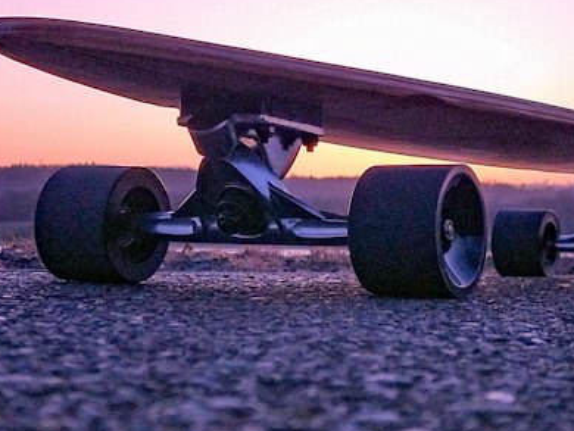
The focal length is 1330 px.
the skateboard truck @ (247, 184) distance from viewpoint	81.2cm
the skateboard deck distance from viewpoint	82.5cm
the black wheel @ (100, 225) distance from viewpoint	77.9cm
